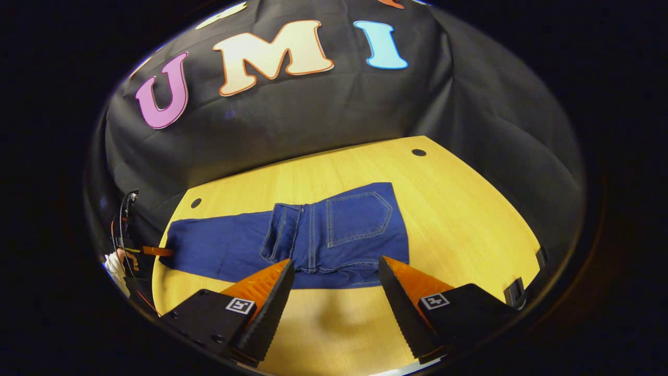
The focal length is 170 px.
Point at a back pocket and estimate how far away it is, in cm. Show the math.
Position in the image: (358, 212)
Endpoints: (327, 223), (391, 211)
Size in pixels = sqrt((391 - 327)^2 + (223 - 211)^2) = 65 px
True size ≈ 11.9 cm
Distance from the camera = focal length * true size / size in pixels = 170 * 11.9 / 65 = 31.1 cm
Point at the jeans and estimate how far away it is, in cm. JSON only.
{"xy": [335, 233], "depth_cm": 28.1}
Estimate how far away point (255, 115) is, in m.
0.44
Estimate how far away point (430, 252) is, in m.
0.26
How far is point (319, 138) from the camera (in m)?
0.56
